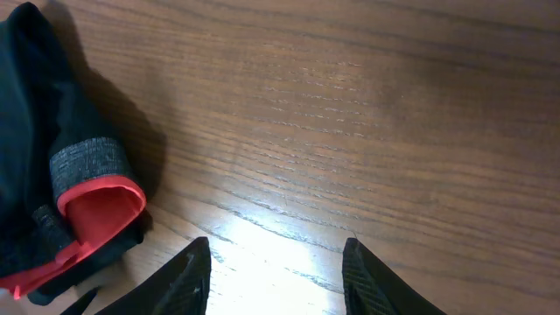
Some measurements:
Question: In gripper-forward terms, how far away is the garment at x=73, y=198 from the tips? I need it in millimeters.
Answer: Around 106 millimeters

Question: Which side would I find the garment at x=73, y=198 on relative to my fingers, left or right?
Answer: Left

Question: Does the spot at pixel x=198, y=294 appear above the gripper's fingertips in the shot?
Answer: No

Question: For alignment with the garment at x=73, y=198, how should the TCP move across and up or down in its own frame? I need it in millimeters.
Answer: 154 millimeters to the left / 45 millimeters down

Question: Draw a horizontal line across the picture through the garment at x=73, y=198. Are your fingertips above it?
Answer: No

